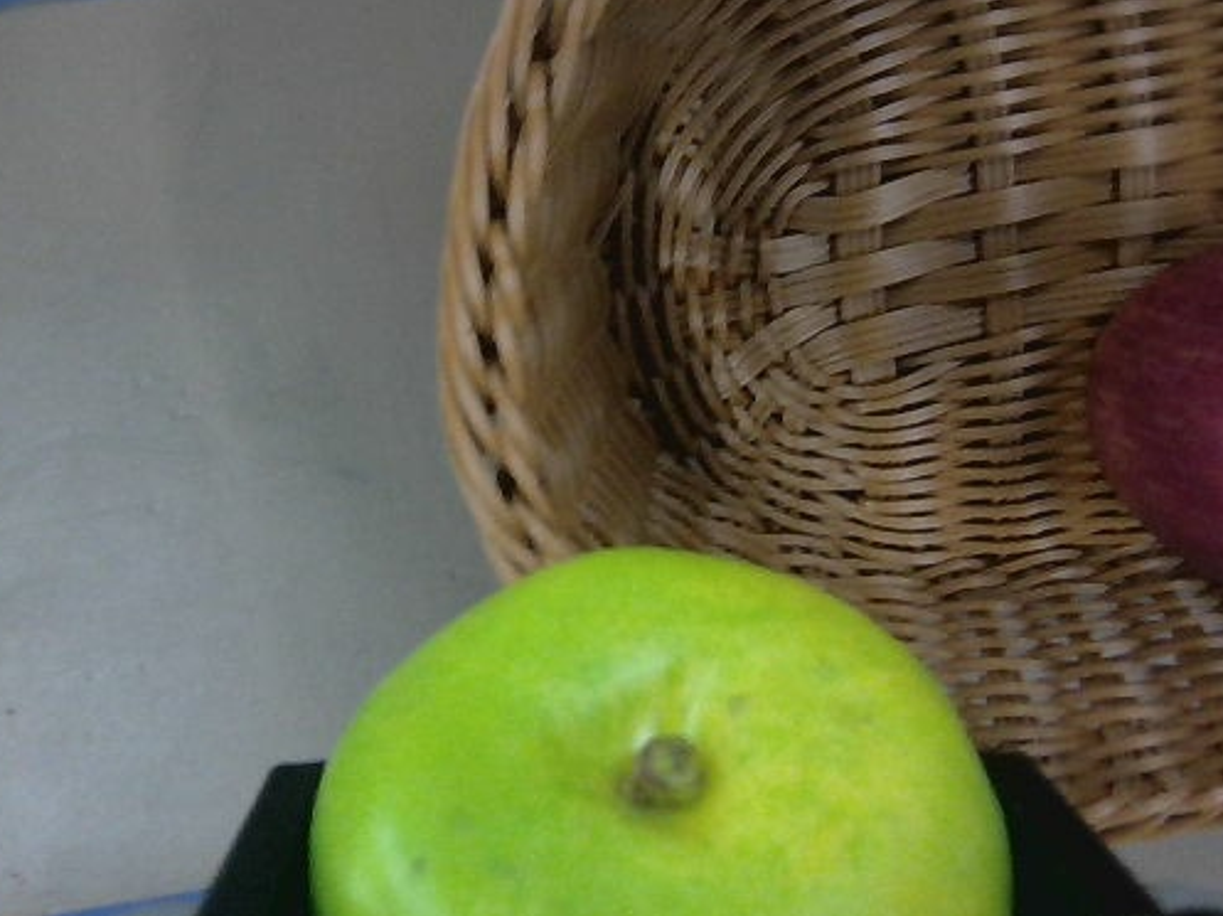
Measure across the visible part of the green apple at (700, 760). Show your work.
True size ≈ 7.6 cm
Edges: (330, 760), (978, 760)
Apparent size = 978 − 330 = 648 px
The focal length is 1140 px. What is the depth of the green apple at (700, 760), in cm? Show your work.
Distance from the camera = focal length × true size / apparent size = 1140 × 7.6 / 648 = 13.4 cm
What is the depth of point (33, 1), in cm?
25.4
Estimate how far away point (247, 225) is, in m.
0.268
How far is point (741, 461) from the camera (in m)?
0.285
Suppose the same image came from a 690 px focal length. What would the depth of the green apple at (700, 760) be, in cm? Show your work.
Distance from the camera = focal length × true size / apparent size = 690 × 7.6 / 648 = 8.1 cm
